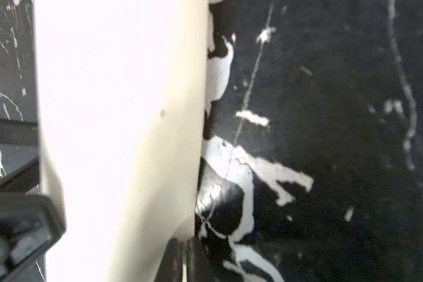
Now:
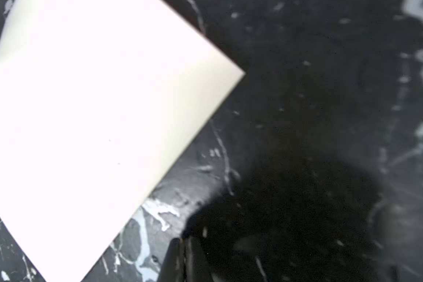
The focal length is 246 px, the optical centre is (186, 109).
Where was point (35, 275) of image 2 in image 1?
hidden
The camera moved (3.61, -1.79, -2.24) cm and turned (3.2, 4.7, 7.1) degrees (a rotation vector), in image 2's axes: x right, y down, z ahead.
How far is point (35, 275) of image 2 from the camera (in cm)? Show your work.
Match in image 1: hidden, so can't triangulate
Estimated depth ≈ 14.3 cm
